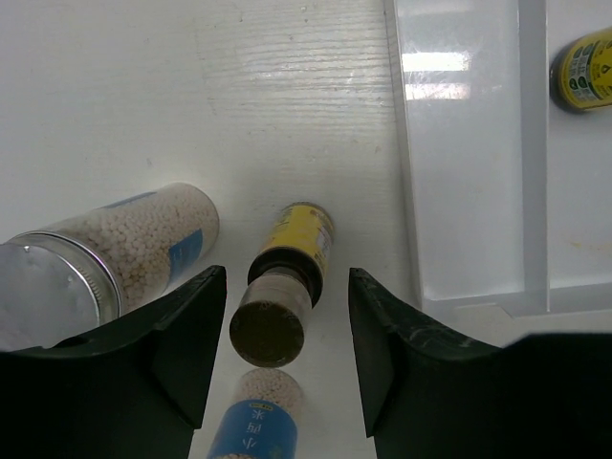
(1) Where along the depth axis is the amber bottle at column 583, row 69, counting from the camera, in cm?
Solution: About 20.1 cm.
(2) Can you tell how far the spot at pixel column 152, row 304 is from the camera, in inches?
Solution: About 4.0 in.
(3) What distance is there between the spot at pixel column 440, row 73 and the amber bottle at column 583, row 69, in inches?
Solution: About 3.0 in.
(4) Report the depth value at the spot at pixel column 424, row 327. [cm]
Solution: About 8.5 cm.
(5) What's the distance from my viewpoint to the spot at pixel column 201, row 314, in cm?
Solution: About 11.3 cm.
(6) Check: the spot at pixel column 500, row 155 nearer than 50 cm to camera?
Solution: Yes.
